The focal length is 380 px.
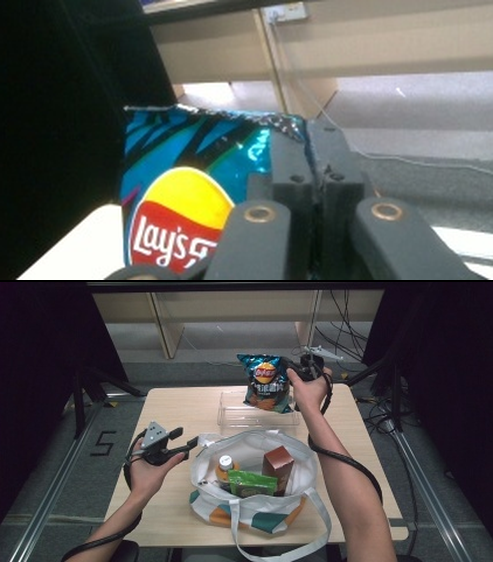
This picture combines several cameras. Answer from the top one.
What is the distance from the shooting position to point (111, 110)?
139.5cm

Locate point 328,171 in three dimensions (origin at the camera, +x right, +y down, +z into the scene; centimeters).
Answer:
(1.8, 0.7, 8.3)

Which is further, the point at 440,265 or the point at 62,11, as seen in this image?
the point at 62,11

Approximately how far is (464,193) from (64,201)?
1373 millimetres

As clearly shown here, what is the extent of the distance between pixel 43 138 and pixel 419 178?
1.319 m

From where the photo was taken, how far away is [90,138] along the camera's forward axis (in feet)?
4.642

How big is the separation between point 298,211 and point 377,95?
1999mm

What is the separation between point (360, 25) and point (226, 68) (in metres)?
0.626

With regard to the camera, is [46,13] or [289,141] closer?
[289,141]

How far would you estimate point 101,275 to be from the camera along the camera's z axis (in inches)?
18.52

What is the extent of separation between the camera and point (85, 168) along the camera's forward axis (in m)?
1.411

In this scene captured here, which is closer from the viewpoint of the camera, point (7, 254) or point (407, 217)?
point (407, 217)

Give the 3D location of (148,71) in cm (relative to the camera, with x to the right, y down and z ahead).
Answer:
(-32.6, -23.2, 129.8)

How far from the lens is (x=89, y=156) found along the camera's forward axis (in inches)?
55.82

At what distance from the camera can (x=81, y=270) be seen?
0.489 meters

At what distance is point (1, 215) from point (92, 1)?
724 millimetres

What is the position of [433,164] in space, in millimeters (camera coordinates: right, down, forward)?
(714, 93, 1419)

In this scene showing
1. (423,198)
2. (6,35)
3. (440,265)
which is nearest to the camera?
(440,265)

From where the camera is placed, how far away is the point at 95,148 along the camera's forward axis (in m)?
1.434

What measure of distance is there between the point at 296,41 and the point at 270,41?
11.0cm

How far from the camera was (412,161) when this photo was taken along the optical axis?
146.1cm

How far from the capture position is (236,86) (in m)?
2.487

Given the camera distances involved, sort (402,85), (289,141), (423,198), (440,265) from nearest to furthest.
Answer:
(440,265)
(289,141)
(423,198)
(402,85)
